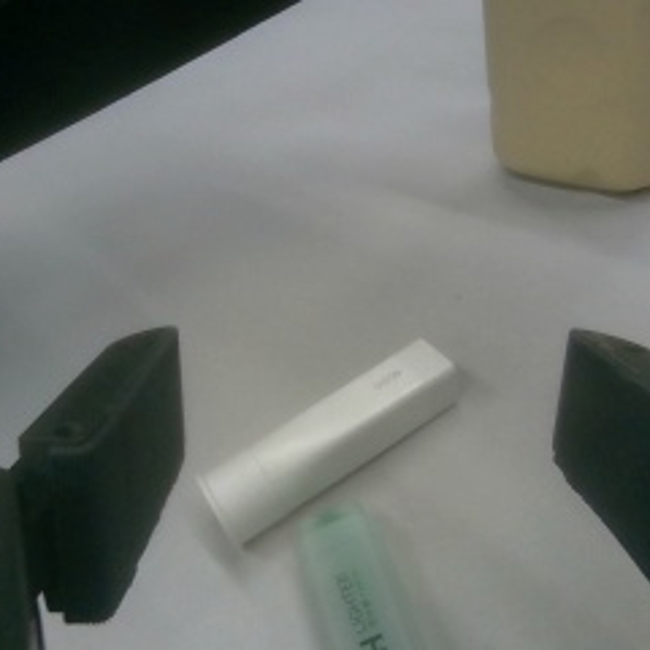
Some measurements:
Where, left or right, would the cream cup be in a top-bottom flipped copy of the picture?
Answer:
right
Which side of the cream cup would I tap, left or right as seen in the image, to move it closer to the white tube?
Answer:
right
